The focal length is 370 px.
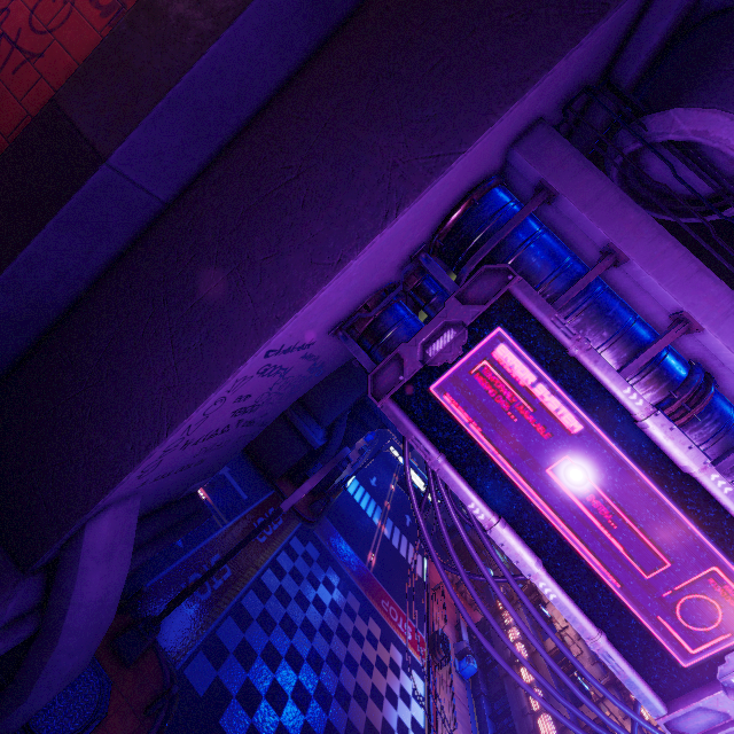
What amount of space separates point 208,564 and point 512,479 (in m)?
14.2

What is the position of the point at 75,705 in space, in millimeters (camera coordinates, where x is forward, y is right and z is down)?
(8742, -6953, 8073)

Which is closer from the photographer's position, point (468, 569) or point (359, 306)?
point (359, 306)

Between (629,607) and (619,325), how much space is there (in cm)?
443

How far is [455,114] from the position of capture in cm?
514

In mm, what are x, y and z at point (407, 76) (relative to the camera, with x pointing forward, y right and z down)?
(5266, 584, -4171)

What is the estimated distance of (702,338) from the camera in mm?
5809

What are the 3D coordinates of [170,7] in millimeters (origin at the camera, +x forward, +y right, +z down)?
(4551, -2439, -4458)

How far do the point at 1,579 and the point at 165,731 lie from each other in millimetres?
7746

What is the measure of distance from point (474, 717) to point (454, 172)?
29465mm

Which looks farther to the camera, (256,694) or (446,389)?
(256,694)

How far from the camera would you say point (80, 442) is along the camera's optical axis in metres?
5.90

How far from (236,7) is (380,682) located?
2419 cm

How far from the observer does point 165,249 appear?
577 centimetres

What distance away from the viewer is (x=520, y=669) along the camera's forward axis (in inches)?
858

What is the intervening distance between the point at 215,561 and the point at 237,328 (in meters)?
14.0

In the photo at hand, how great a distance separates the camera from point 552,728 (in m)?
17.6

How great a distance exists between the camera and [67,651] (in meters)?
6.14

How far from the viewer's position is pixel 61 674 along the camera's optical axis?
20.4 feet

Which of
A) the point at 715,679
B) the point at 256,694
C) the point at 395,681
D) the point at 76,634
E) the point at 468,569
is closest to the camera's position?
the point at 715,679

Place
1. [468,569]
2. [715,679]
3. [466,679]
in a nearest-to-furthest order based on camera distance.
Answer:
[715,679]
[466,679]
[468,569]

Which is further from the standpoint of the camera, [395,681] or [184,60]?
[395,681]

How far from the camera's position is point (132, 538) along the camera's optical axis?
683 cm
